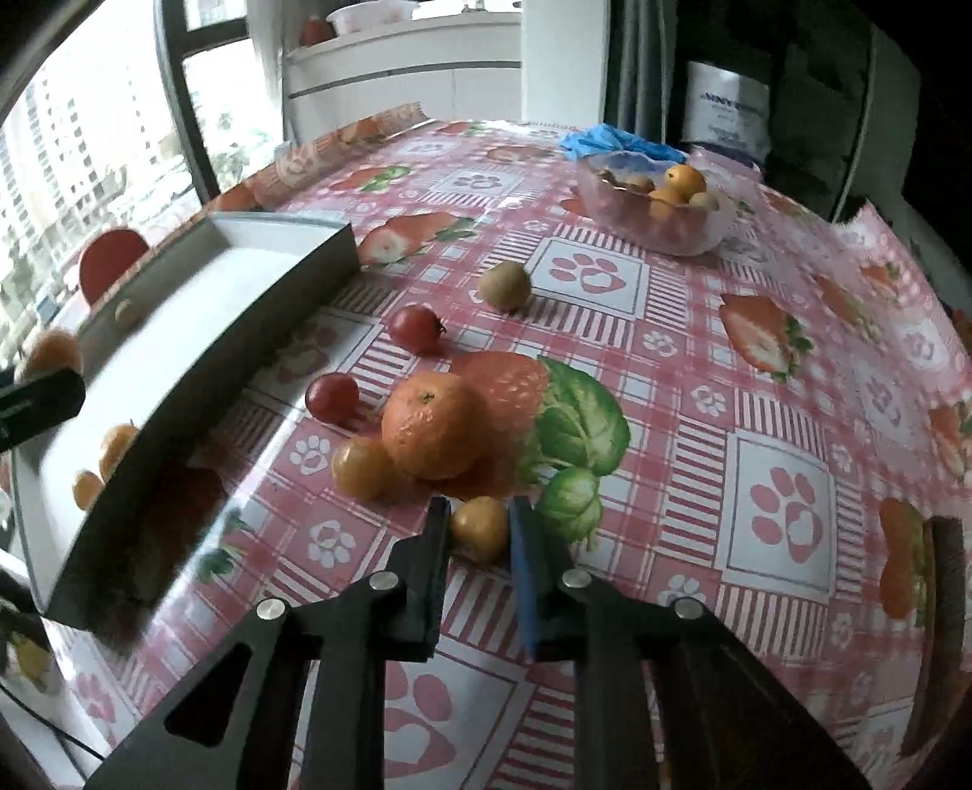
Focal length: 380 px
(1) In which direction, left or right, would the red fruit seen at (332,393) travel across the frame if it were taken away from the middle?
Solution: left
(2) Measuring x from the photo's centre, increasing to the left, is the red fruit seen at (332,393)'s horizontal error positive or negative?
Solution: positive
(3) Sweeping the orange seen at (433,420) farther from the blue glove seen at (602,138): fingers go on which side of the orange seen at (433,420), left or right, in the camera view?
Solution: right
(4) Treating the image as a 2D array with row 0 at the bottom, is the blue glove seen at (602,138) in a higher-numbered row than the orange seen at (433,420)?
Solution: yes
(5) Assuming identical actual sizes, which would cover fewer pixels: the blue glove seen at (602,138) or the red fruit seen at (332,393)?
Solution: the blue glove
